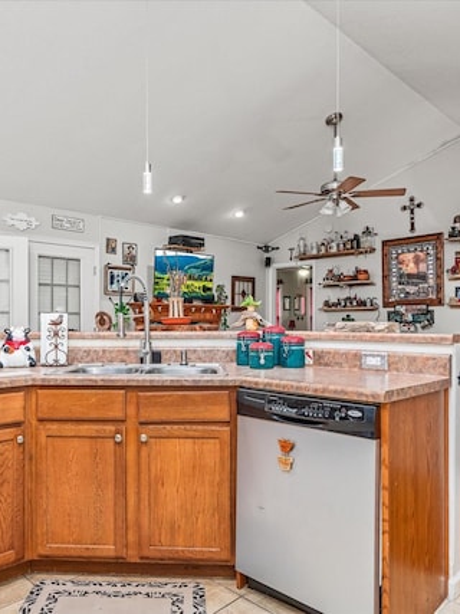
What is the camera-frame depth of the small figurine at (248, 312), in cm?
266.0
